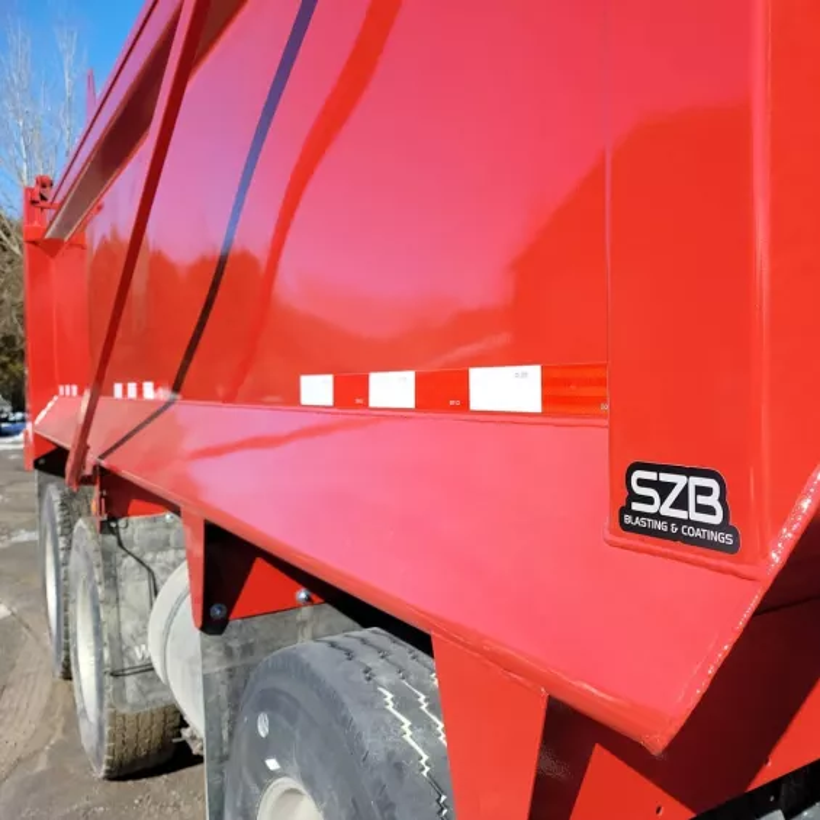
> Depth to the szb logo badge at (679, 507), please. Report lengths in feet.
4 feet
> please estimate depth for the white reflective tape at (507, 389)
Report lengths in feet.
5 feet
> How far off is the szb logo badge at (679, 507) from the white reflective tape at (507, 389)? Report lengths in feet.
1 foot
